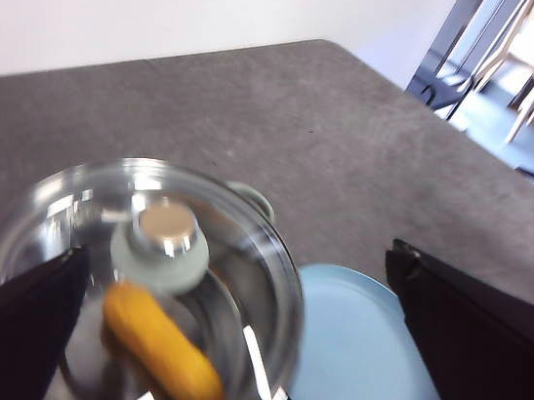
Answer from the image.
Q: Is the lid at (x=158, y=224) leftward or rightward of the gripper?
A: Left
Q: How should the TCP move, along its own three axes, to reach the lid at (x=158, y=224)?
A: 58 millimeters to the left, 77 millimeters down, 165 millimeters forward
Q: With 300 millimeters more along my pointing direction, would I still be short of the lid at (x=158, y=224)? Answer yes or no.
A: No
